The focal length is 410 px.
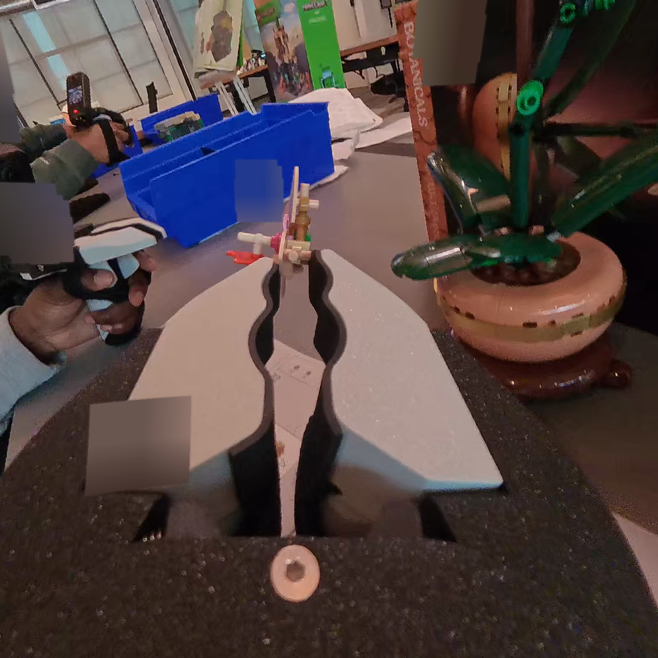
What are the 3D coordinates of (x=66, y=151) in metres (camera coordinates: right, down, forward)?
(-0.512, -0.346, 0.720)

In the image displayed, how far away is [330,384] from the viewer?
8.3 centimetres

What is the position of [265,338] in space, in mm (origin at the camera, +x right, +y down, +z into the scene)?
(-17, 2, 103)

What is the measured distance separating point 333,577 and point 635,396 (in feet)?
0.736

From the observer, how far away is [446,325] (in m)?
0.292

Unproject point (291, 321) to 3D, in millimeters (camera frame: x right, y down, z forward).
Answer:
(-34, -9, 343)

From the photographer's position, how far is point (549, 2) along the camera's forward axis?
18.5 centimetres

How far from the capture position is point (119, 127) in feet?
2.558

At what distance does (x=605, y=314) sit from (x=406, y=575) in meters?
0.172

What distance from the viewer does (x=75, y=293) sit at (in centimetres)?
30.9

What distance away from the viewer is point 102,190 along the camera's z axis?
1.029 meters

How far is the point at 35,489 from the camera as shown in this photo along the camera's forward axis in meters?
0.061

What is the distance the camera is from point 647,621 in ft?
0.182

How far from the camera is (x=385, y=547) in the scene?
5.5 cm
